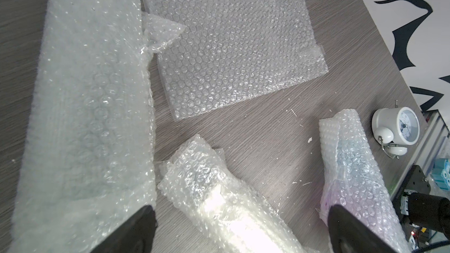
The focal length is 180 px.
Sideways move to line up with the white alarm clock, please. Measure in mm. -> 315 right
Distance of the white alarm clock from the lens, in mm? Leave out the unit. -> 362
